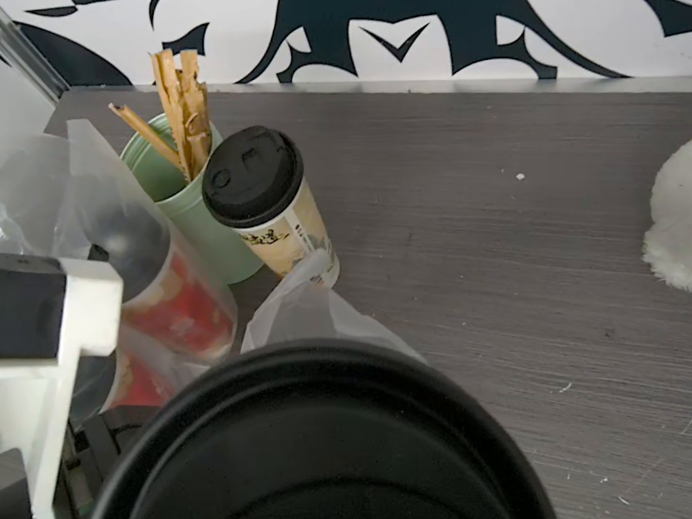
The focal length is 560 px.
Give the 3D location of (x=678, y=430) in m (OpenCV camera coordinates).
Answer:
(0.262, 0.126, 0.448)

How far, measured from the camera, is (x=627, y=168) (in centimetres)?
56.3

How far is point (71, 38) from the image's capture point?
0.820 m

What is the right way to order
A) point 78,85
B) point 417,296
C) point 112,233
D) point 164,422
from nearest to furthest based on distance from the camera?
point 164,422 < point 112,233 < point 417,296 < point 78,85

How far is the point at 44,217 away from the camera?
16.52 inches

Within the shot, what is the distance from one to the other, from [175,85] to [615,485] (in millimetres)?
487

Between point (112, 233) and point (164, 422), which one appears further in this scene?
point (112, 233)

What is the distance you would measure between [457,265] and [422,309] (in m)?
0.056

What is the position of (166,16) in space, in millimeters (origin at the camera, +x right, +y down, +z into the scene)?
(-240, -301, 738)

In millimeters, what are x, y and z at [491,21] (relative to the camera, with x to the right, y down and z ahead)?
(155, -241, 613)

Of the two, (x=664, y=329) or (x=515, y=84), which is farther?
(x=515, y=84)

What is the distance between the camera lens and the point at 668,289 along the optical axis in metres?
0.500

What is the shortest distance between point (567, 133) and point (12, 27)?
79.5 centimetres

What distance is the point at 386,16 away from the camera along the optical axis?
644 millimetres

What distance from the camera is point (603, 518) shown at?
1.431 ft

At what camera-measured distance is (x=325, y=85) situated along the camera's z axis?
756 mm

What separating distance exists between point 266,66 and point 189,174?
12.28 inches

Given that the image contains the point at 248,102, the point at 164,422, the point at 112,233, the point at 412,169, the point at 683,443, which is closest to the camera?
the point at 164,422

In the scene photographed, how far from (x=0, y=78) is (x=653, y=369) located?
933 mm

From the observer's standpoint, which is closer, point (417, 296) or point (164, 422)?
point (164, 422)

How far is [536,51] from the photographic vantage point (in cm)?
62.9

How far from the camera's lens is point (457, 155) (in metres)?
0.630

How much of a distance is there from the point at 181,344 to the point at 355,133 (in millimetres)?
322
